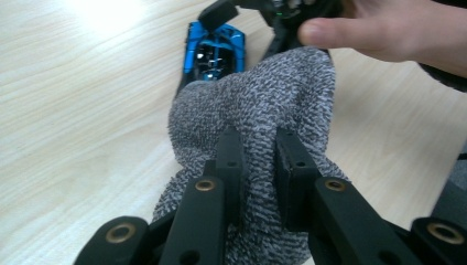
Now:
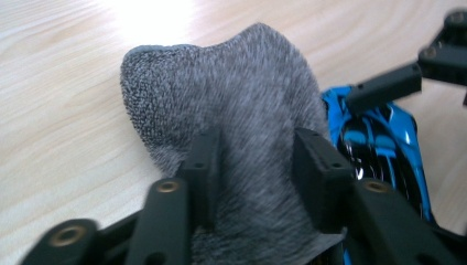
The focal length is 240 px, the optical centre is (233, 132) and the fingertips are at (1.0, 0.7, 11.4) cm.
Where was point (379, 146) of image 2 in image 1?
[220, 47]
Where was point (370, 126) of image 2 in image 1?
[218, 38]
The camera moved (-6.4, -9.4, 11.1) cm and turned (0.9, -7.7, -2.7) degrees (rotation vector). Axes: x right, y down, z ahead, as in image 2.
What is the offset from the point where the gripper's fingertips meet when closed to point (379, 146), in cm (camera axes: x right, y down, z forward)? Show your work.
In image 1: (220, 47)
Lens distortion: small
Without the rotation = (220, 47) rotated by (-0.9, 7.7, 2.7) degrees = (256, 51)
Parallax in x = 256 − 379 = -123 px
Pixels from centre = 256 − 233 = 23 px
Depth = (focal length × move right − pixels from centre × move ahead) ÷ parallax = (240 × (-6.4) − 23 × 11.1) ÷ (-123) = (-1536 − 255.3) ÷ (-123) = -1791.3 ÷ (-123) = 14.6 cm
Right of the camera = (x − centre x) × depth ÷ focal length = (379 − 233) × 14.6 ÷ 240 = 8.9 cm
Down from the camera = (y − centre y) × depth ÷ focal length = (146 − 132) × 14.6 ÷ 240 = 0.9 cm
Offset = (right, down, depth) − fingertips = (8.9, 0.9, 14.6) − (1.0, 0.7, 11.4) = (7.9, 0.2, 3.2) cm
Would the fingertips close on that exact spot? no
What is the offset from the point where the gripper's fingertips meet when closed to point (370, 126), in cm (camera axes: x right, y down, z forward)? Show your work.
In image 1: (218, 38)
Lens distortion: small
Without the rotation = (218, 38) rotated by (-0.9, 7.7, 2.7) degrees = (255, 42)
Parallax in x = 255 − 370 = -115 px
Pixels from centre = 255 − 233 = 22 px
Depth = (focal length × move right − pixels from centre × move ahead) ÷ parallax = (240 × (-6.4) − 22 × 11.1) ÷ (-115) = (-1536 − 244.2) ÷ (-115) = -1780.2 ÷ (-115) = 15.5 cm
Right of the camera = (x − centre x) × depth ÷ focal length = (370 − 233) × 15.5 ÷ 240 = 8.8 cm
Down from the camera = (y − centre y) × depth ÷ focal length = (126 − 132) × 15.5 ÷ 240 = -0.4 cm
Offset = (right, down, depth) − fingertips = (8.8, -0.4, 15.5) − (1.0, 0.7, 11.4) = (7.8, -1.1, 4.1) cm
Would the fingertips close on that exact spot? no
